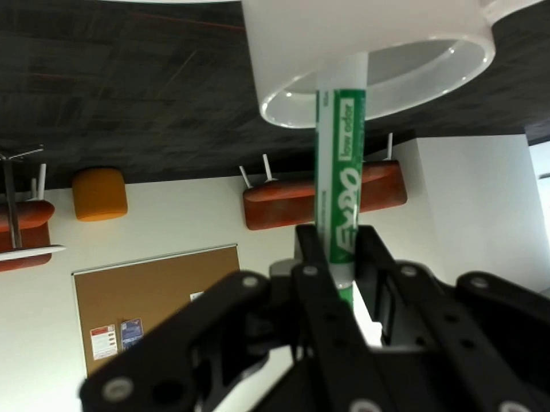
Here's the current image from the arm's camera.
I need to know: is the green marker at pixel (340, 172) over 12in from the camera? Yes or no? no
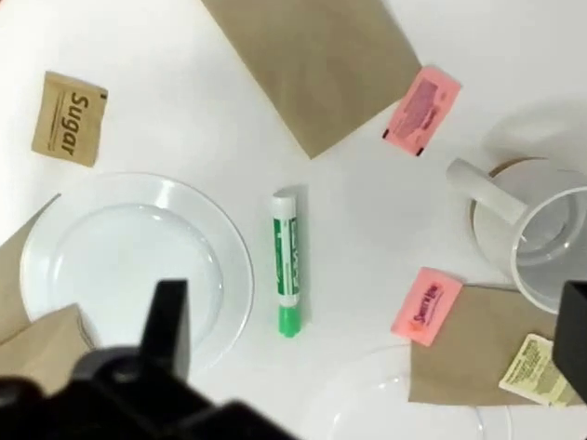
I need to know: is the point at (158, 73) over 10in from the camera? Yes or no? yes
